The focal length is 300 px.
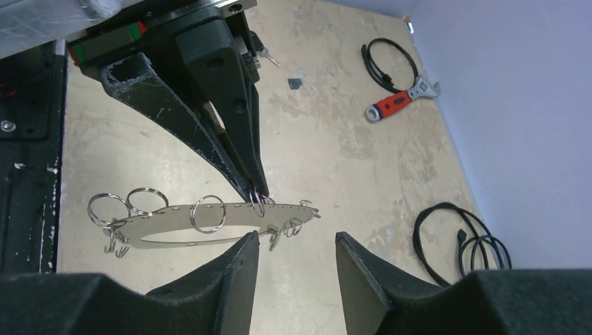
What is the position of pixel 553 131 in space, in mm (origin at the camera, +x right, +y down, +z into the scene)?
(450, -72, 535)

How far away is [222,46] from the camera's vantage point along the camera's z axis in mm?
121

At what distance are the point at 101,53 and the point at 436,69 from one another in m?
0.774

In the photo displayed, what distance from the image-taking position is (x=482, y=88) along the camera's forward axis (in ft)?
2.111

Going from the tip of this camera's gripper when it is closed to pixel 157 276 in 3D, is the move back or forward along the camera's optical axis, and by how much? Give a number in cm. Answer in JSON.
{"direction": "forward", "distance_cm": 21.6}

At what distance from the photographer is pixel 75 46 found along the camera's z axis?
11.8 centimetres

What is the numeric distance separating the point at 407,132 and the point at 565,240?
334 millimetres

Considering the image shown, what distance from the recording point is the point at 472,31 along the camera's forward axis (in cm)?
65.8

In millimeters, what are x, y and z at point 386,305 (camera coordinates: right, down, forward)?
(17, 27, 61)

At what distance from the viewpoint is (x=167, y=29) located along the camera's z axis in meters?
0.119

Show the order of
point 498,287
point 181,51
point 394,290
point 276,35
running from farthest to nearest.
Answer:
point 276,35, point 181,51, point 394,290, point 498,287

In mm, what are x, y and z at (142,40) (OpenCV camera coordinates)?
(-63, -52, 119)

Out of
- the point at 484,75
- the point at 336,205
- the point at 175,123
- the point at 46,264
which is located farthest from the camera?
the point at 484,75

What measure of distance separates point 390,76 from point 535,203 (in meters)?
0.382

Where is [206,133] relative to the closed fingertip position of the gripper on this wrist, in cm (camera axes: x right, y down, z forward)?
(-4.9, -4.7, 1.6)

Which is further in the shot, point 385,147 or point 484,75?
point 484,75

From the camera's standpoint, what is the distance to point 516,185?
59.1cm

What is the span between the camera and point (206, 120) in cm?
16.5

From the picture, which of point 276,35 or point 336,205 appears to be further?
point 276,35

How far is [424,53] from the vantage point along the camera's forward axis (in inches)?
30.31

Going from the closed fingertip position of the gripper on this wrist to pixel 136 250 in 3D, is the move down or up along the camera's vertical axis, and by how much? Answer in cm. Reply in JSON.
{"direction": "down", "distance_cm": 7.0}

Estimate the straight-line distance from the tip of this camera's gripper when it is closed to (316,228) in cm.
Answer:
32.9

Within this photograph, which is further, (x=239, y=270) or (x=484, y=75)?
(x=484, y=75)

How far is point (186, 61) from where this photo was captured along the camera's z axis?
12.0 centimetres

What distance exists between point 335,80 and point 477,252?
435 millimetres

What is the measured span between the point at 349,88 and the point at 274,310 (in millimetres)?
430

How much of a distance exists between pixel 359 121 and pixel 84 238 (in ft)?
1.553
